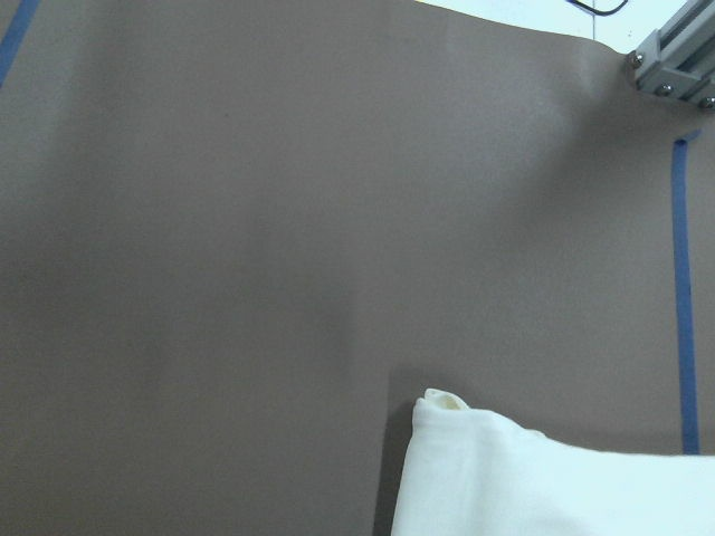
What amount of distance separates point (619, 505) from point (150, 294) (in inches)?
9.64

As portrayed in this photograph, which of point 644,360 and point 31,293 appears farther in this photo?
point 644,360

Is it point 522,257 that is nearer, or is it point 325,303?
point 325,303

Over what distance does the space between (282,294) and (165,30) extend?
0.170 meters

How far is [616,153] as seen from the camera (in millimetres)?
324

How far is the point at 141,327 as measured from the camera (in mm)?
246

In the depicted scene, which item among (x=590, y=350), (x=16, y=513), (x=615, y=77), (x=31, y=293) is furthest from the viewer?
(x=615, y=77)

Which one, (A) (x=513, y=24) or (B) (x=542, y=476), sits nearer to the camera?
(B) (x=542, y=476)

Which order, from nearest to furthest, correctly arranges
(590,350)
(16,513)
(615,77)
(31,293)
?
1. (16,513)
2. (31,293)
3. (590,350)
4. (615,77)

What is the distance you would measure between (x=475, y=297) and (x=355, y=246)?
70mm

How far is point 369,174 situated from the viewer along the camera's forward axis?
291 mm

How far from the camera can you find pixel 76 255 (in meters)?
0.252

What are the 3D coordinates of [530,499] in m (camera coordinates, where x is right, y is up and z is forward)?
(0.077, -0.103, 0.233)

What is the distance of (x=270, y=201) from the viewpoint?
27.7 centimetres

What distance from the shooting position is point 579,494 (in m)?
0.239

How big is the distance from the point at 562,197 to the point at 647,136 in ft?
0.267

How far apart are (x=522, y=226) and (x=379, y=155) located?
9.1 cm

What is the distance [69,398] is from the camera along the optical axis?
232 mm

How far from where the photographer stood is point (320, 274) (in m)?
0.269

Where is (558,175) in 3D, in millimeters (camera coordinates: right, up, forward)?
(120, 57, 312)

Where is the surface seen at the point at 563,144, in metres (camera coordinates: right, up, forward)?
(0.126, 0.078, 0.320)

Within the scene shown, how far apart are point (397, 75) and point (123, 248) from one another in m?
0.185

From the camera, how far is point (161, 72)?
0.289m
